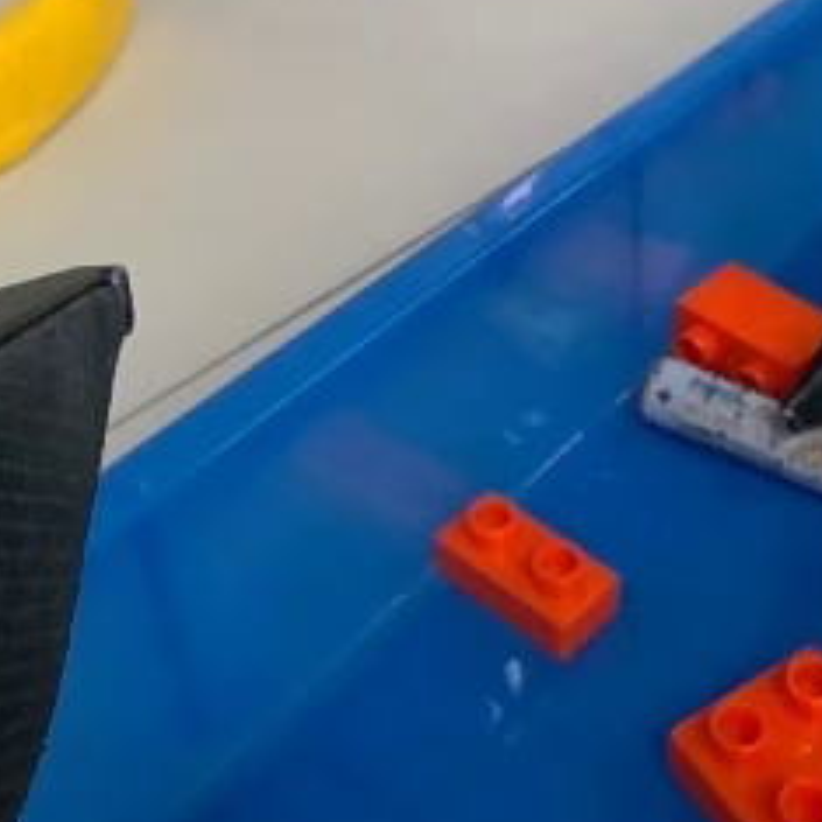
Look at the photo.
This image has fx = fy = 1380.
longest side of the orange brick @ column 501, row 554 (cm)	3.1
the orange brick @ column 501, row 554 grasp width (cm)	1.6
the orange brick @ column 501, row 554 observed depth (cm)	23.9
